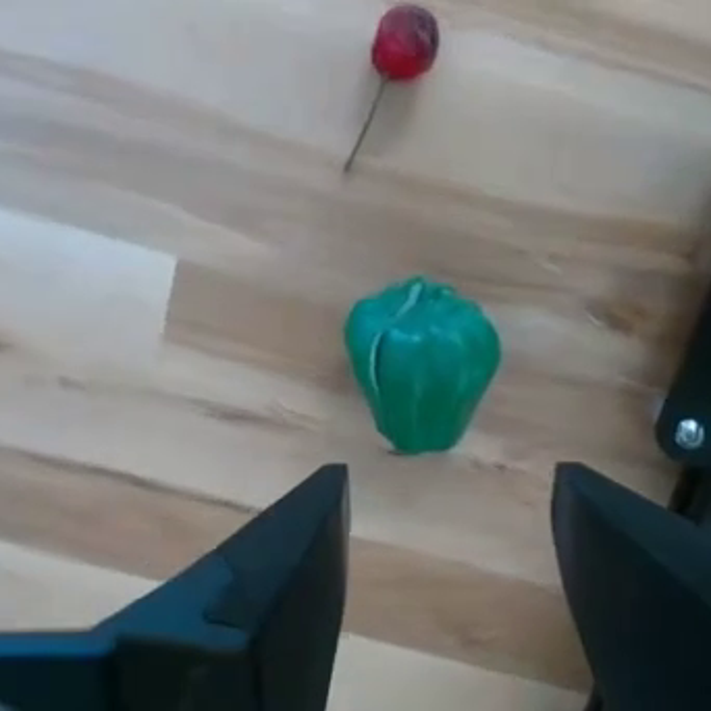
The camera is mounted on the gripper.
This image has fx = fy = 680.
By my estimate, the small dark red round fruit at (398, 55) is 208 mm from the camera.
To fit around the green toy pepper at (420, 335), the fingers should spread 46 mm.
The small dark red round fruit at (398, 55) lies at a distance from the green toy pepper at (420, 335) of about 87 mm.
